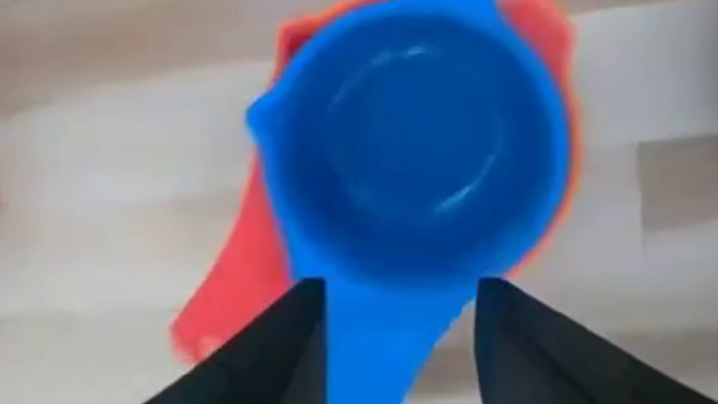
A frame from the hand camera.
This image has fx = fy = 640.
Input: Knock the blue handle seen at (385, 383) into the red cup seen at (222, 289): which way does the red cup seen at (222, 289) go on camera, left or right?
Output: left
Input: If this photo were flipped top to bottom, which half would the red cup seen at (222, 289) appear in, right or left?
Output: left
